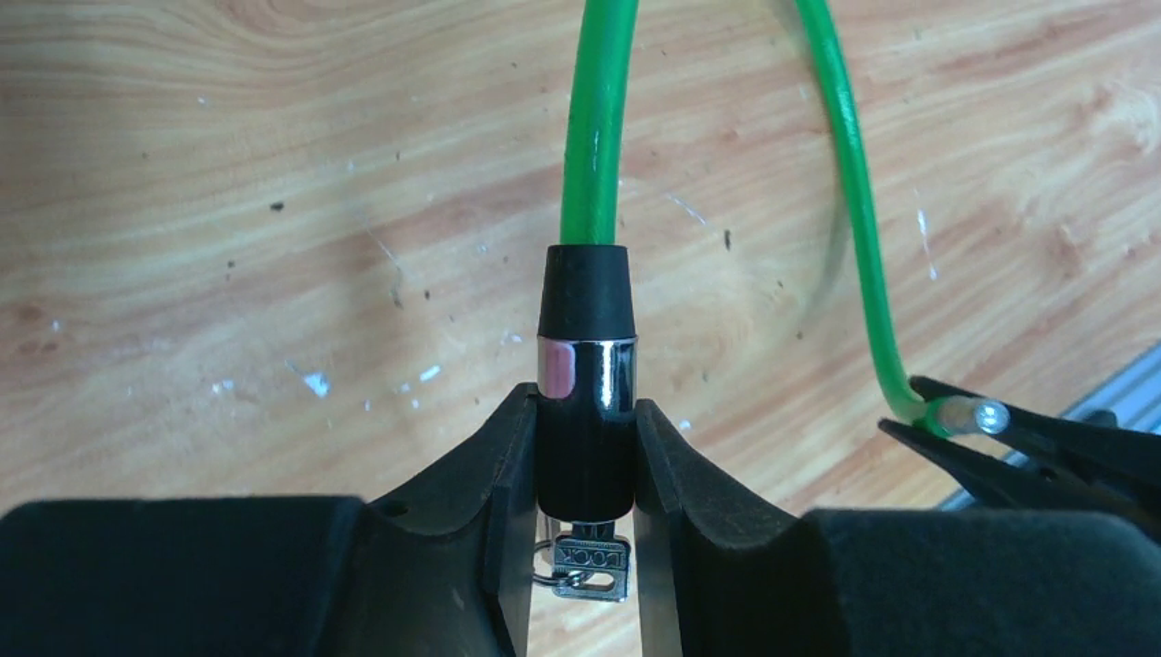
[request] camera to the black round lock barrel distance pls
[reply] Roughly 11.9 cm from the viewpoint.
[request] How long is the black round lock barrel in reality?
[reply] That's around 5.6 cm.
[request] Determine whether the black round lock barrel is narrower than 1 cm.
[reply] No.
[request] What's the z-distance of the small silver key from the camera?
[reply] Maybe 12.6 cm.
